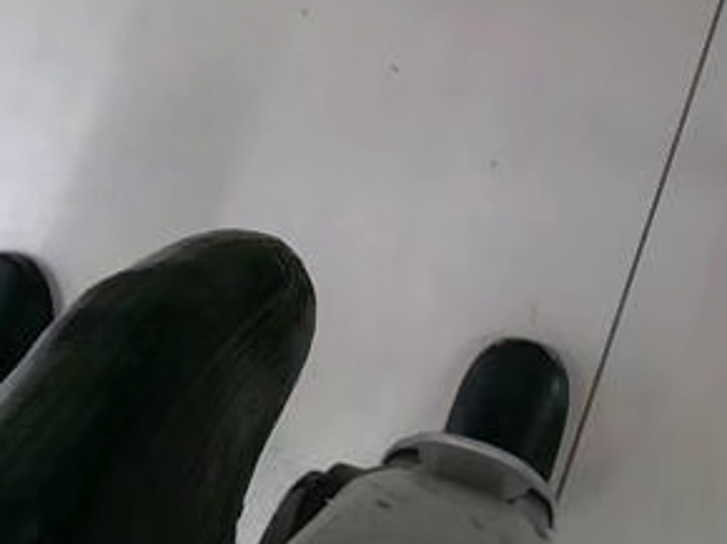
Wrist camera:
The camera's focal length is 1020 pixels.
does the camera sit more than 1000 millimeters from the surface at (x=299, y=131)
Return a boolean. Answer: false
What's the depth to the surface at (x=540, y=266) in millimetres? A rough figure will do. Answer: 621
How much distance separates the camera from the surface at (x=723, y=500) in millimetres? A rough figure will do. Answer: 605
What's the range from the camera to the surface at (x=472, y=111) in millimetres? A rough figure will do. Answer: 633
